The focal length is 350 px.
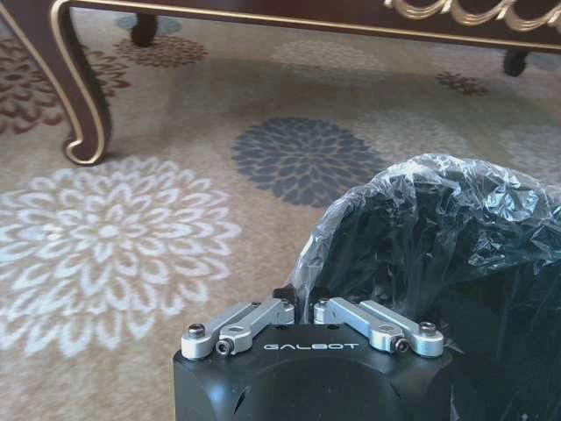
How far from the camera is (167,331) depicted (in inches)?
19.47

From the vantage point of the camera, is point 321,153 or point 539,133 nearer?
point 321,153

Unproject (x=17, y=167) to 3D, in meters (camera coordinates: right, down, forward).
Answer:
(-0.539, -0.099, 0.697)

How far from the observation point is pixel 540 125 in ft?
3.813

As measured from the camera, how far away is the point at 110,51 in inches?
45.23

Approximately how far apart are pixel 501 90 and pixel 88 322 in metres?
1.563

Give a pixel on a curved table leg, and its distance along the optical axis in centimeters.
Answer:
(83, 97), 62.9 centimeters

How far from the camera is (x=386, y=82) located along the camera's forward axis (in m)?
1.266

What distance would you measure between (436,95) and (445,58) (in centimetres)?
47.1

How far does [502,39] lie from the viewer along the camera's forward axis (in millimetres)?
654

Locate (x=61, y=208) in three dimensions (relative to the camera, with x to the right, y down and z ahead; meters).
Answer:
(-0.408, -0.014, 0.634)

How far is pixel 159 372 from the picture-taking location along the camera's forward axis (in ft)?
1.490

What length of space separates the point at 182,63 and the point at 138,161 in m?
0.556

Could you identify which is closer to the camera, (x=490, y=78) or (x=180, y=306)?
(x=180, y=306)

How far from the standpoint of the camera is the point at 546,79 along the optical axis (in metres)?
1.524

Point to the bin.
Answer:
[438,264]

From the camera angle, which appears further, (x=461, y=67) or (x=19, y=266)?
(x=461, y=67)

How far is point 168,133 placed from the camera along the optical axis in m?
0.848

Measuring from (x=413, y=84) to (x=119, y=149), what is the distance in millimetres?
1044
